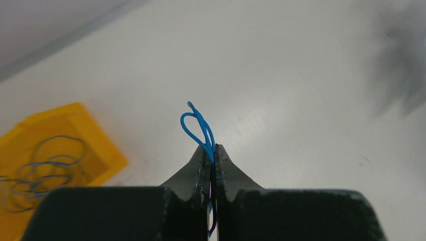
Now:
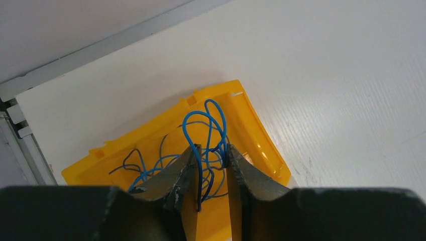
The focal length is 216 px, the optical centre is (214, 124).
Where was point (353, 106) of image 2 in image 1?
[186, 108]
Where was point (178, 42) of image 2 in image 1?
[40, 81]
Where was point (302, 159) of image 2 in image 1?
[151, 153]
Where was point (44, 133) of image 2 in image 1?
out of view
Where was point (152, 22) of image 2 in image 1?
[18, 68]
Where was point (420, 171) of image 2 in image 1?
[245, 148]
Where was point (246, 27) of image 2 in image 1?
[95, 62]
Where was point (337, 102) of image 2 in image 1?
[173, 107]
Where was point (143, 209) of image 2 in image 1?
on the gripper
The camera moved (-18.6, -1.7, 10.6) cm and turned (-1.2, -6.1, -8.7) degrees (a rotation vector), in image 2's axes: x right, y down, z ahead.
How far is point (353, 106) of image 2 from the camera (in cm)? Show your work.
In image 1: (186, 108)
Lens distortion: small
With the camera's turn undone = (186, 108) rotated by (1.2, 6.1, 8.7) degrees = (212, 101)
Parallax in x = 212 - 353 = -141 px
Pixels from centre = 212 - 214 = -2 px
Depth = (focal length * move right - pixels from centre * move ahead) / parallax = (216 * (-18.6) - (-2) * 10.6) / (-141) = (-4017.6 - (-21.2)) / (-141) = -3996.4 / (-141) = 28.3 cm
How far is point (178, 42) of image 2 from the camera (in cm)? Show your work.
In image 1: (40, 81)
Lens distortion: small
With the camera's turn undone = (40, 81) rotated by (1.2, 6.1, 8.7) degrees = (82, 57)
Parallax in x = 82 - 178 = -96 px
Pixels from centre = 82 - 214 = -132 px
Depth = (focal length * move right - pixels from centre * move ahead) / parallax = (216 * (-18.6) - (-132) * 10.6) / (-96) = (-4017.6 - (-1399.2)) / (-96) = -2618.4 / (-96) = 27.3 cm
